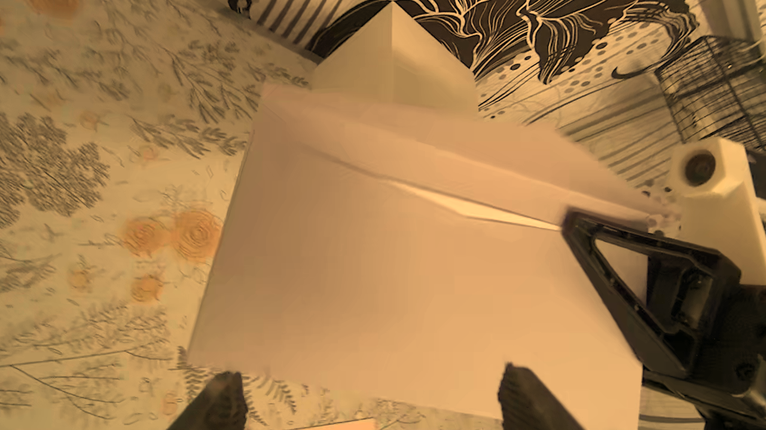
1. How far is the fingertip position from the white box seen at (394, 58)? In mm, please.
347 millimeters.
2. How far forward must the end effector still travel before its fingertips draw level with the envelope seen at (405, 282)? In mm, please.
80 millimeters.
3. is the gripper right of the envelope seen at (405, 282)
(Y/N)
N.
